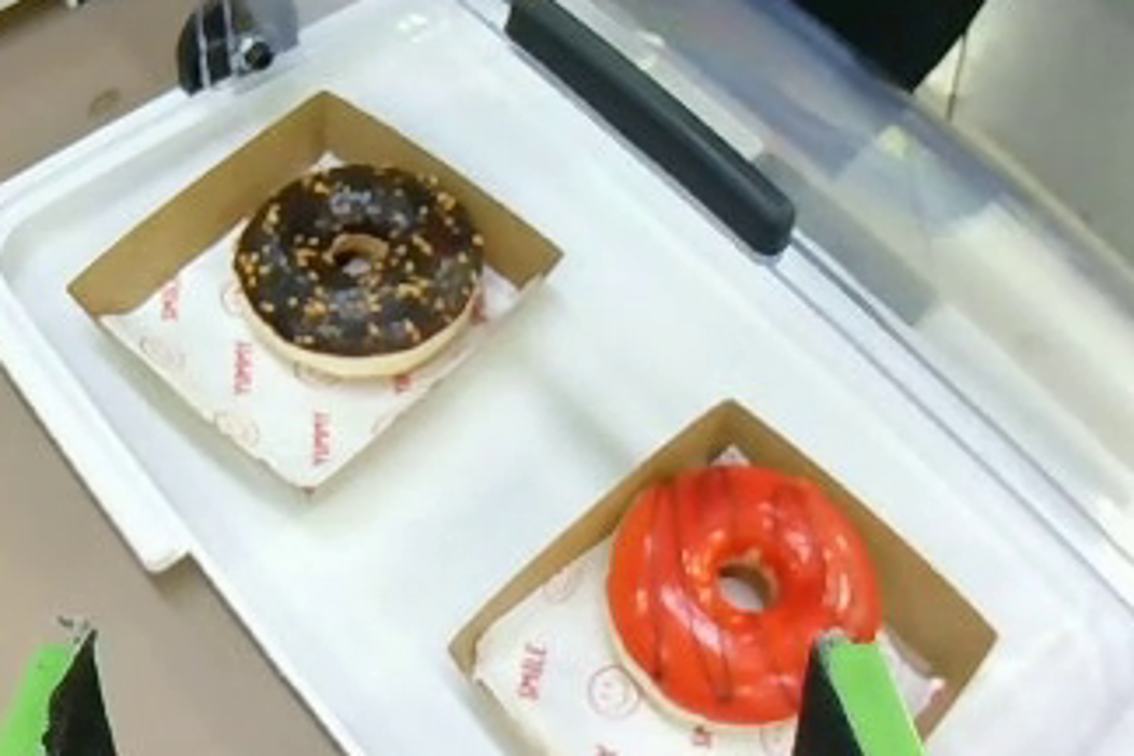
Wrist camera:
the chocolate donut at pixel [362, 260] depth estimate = 47.8 centimeters
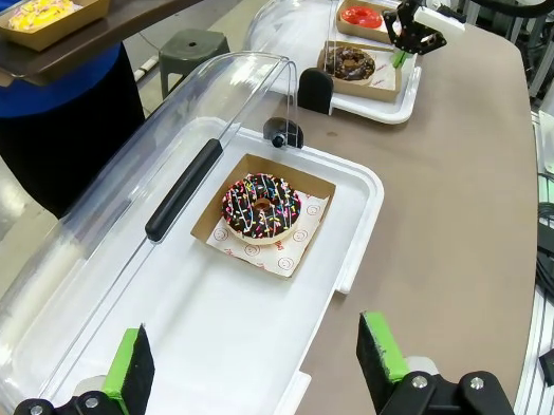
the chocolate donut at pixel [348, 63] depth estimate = 61.6 centimeters
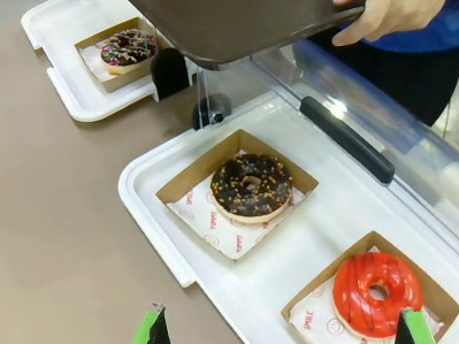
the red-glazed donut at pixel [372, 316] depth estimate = 38.6 centimeters
